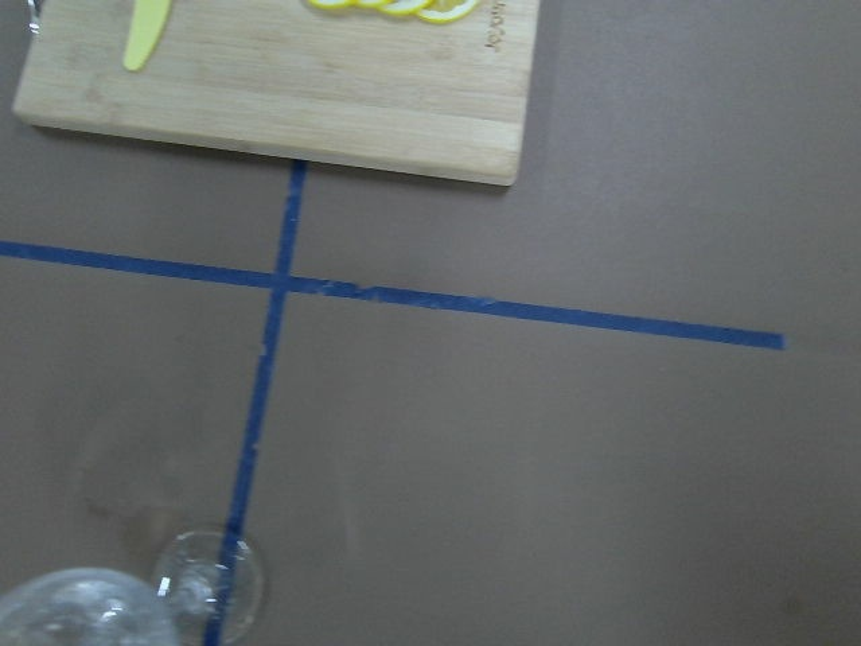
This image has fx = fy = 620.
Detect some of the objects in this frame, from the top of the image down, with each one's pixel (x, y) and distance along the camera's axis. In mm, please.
wooden cutting board: [291, 78], 405 mm
clear glass: [187, 575], 369 mm

